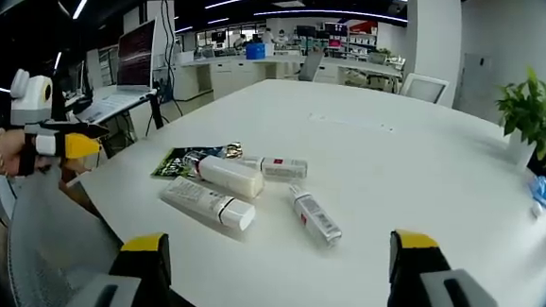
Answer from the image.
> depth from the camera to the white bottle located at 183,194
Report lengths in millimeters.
approx. 294 mm
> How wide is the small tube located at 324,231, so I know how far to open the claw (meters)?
approx. 0.032 m
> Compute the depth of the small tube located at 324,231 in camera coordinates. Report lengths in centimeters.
approx. 22.2 cm
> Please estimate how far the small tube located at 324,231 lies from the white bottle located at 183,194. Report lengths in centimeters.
approx. 22.5 cm
